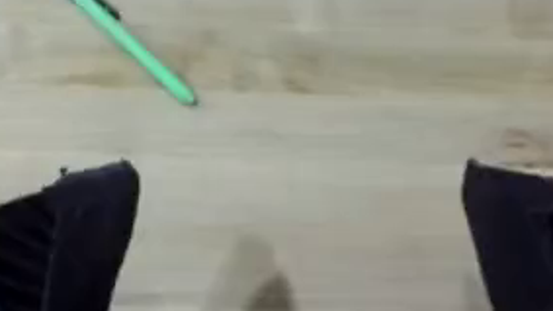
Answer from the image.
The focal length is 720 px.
What is the depth value of pixel (266, 200)? -> 17.0 in.
distance from camera to pixel (323, 45)? -> 18.4 in.
how far away is pixel (462, 163) from the camera in this shot -> 17.2 in.
What distance separates pixel (516, 100) from the camera? -> 17.7 in.
How far from the camera would you say pixel (522, 53) is? -> 18.2 in.
